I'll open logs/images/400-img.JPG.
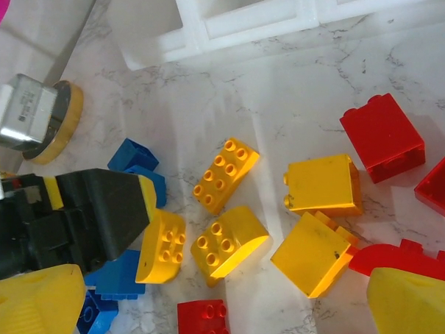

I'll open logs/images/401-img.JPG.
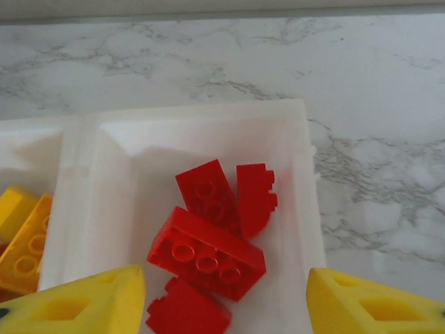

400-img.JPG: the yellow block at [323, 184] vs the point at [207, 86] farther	point at [207, 86]
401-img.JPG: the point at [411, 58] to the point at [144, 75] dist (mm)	235
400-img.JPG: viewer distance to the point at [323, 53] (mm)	244
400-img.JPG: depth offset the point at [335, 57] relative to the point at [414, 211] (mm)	67
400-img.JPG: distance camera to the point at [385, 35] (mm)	218
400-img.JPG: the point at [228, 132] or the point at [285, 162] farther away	point at [228, 132]
